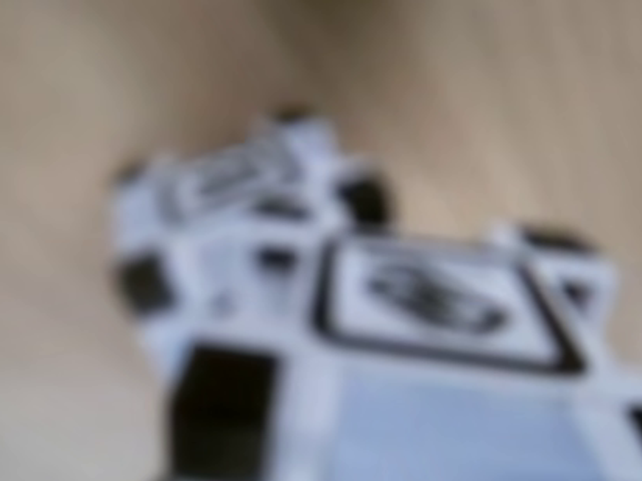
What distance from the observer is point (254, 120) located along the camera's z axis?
0.134 meters

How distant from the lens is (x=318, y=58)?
0.126 m

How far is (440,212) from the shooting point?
0.138 m

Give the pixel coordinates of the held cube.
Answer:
(452,424)

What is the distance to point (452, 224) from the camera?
13.8 cm
